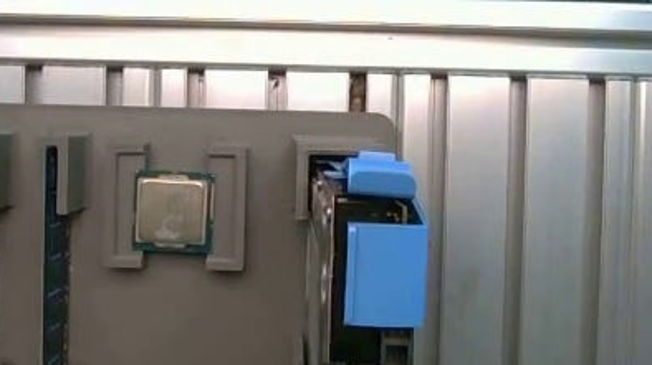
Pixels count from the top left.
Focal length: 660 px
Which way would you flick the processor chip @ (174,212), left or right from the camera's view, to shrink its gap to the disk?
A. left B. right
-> B
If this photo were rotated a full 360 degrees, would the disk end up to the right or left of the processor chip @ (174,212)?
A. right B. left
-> A
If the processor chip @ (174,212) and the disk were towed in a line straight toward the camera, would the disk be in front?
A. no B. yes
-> B
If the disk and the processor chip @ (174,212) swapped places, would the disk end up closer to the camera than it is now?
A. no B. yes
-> A
